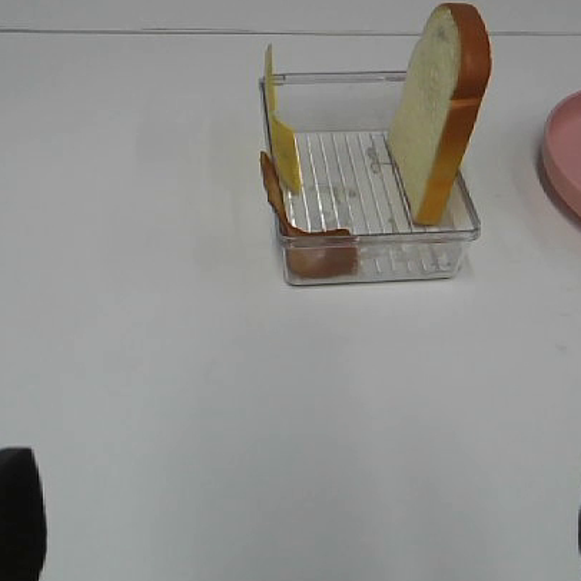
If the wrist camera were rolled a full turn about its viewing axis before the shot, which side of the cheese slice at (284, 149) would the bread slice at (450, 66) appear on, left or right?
right
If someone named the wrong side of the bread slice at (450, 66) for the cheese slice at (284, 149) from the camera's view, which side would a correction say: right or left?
left
